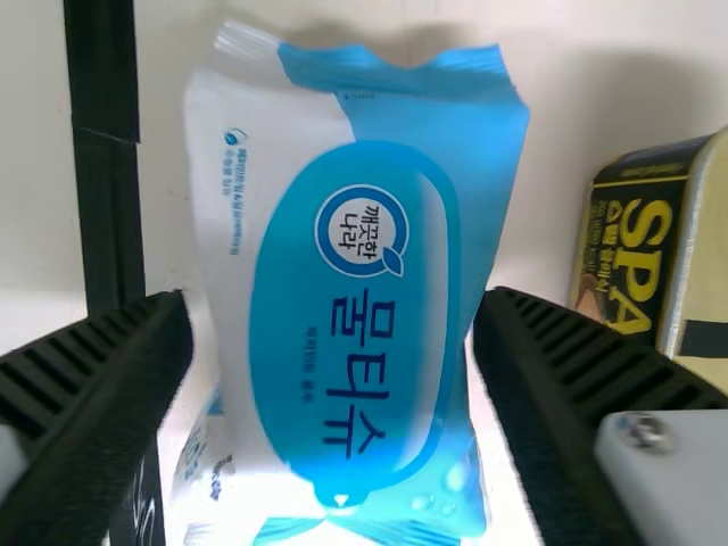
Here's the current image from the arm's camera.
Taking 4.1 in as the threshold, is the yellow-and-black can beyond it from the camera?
Yep
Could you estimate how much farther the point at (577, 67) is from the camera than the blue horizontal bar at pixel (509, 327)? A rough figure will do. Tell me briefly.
I can't answer that: there isn't a blue horizontal bar in the photo.
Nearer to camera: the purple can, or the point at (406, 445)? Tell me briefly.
I can't tell, because I don't see any purple can.
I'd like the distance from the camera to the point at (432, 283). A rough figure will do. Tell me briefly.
From the viewpoint of this photo, the point at (432, 283) is 4 in away.
